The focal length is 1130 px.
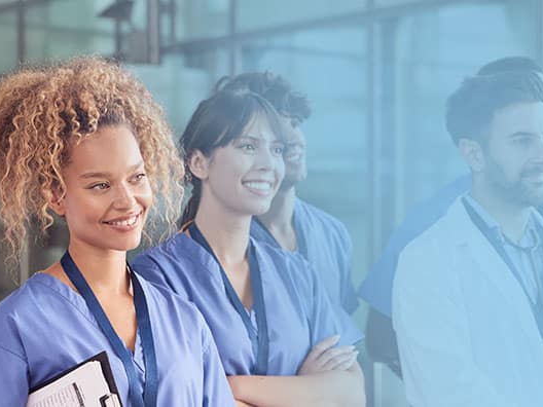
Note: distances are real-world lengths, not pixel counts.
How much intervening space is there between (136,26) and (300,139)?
56.0 inches

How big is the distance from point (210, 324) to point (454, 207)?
75cm

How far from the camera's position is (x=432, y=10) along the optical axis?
10.4 feet

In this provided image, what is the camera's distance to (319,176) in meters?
3.37

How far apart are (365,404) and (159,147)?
1.32 metres

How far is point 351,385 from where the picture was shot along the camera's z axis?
10.8 feet

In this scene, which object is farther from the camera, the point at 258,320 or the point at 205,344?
the point at 258,320

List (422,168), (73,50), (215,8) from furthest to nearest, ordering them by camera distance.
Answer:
1. (73,50)
2. (215,8)
3. (422,168)

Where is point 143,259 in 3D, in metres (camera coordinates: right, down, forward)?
(-0.38, 0.17, 3.35)

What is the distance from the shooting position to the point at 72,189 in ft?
6.86

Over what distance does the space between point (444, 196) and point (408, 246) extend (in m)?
0.19

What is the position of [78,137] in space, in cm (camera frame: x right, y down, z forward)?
(-36, -12, 209)

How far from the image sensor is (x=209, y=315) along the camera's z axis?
3199 millimetres

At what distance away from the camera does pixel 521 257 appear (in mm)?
2928

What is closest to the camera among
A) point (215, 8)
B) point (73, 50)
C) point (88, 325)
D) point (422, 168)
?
point (88, 325)

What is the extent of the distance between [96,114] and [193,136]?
4.50ft

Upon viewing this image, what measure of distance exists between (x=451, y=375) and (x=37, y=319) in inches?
53.7

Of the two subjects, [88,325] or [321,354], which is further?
[321,354]

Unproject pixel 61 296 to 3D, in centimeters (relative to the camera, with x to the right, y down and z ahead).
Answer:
(-39, 17, 208)

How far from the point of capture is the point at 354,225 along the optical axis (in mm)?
3319

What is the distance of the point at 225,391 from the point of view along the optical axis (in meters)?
2.22

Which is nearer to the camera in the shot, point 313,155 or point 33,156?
point 33,156

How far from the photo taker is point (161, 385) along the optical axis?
2048 mm
